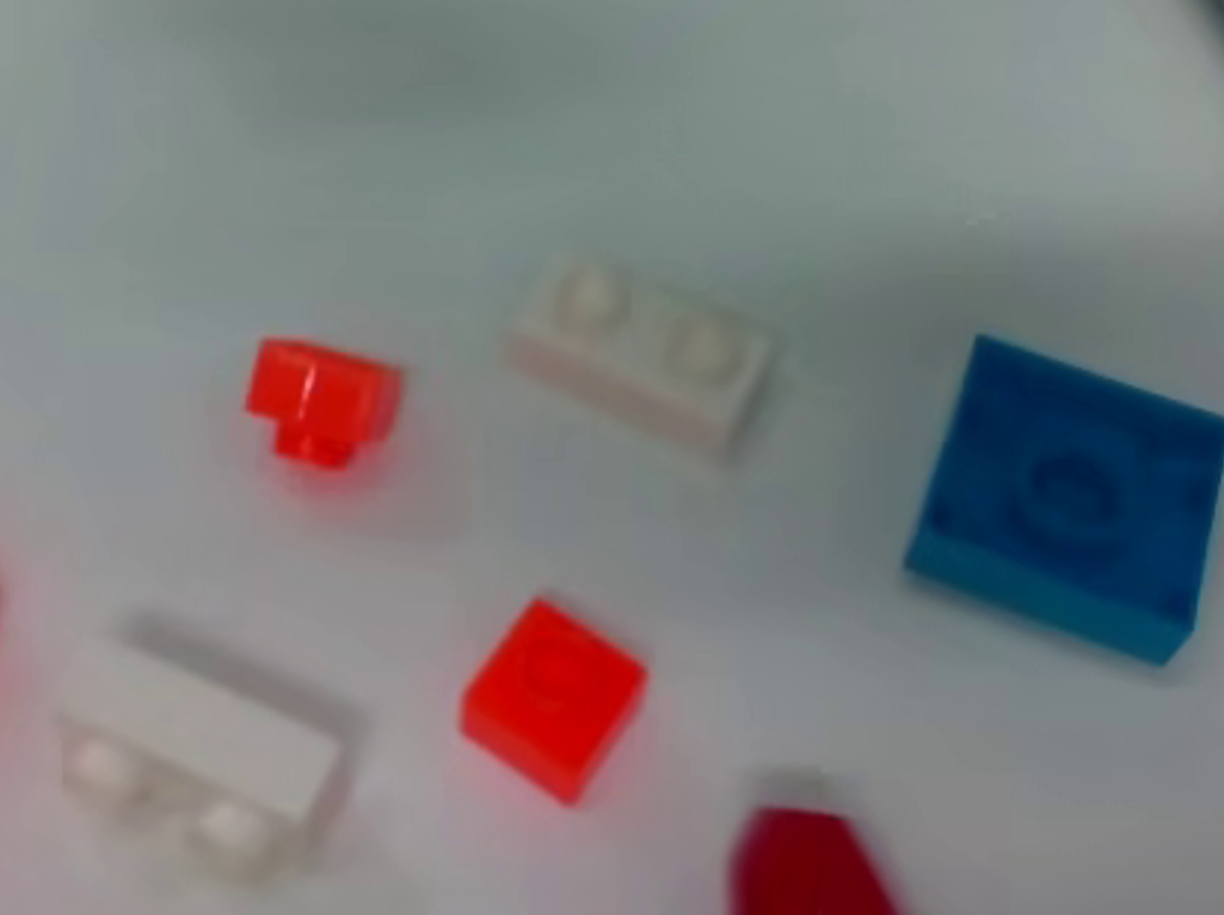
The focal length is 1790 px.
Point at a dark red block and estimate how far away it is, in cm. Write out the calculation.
Location: (804, 869)
Opposite edges: (730, 861), (872, 861)
Size in the image = 872 - 730 = 142 px
Real size ≈ 1.6 cm
Depth = focal length · real size / size in the image = 1790 · 1.6 / 142 = 20.2 cm
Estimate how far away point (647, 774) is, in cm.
20.3
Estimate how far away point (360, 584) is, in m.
0.216
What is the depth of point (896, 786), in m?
0.203
